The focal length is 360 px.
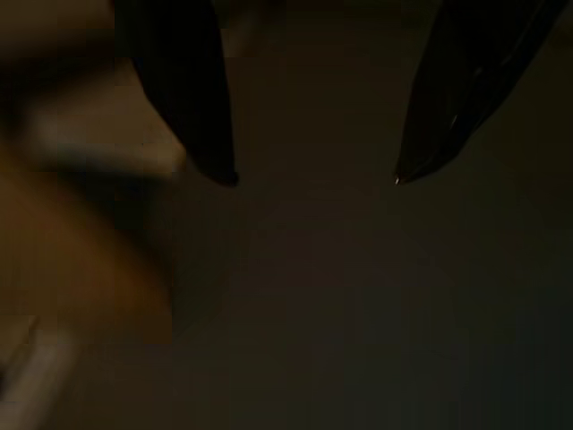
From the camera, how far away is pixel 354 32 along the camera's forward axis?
839 millimetres

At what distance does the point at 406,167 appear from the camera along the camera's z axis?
9.9 centimetres

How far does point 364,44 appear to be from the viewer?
820 mm

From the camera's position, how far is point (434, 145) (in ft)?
0.273

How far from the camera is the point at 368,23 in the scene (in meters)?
0.854
